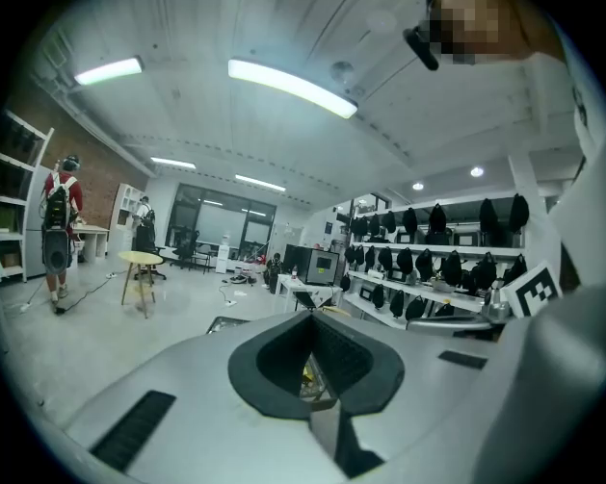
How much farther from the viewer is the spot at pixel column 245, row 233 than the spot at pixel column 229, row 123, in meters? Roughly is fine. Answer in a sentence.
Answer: The camera's distance to the spot at pixel column 245, row 233 is greater than its distance to the spot at pixel column 229, row 123 by 2.9 metres.
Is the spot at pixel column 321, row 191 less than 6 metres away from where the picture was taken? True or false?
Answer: True
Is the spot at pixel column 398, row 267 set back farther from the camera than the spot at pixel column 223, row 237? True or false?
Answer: False
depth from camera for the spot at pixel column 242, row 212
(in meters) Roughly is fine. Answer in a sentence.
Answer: The distance from the camera to the spot at pixel column 242, row 212 is 4.6 metres.
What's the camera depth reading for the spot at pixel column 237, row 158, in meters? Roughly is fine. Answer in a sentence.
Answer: The camera sees the spot at pixel column 237, row 158 at a depth of 2.7 metres.
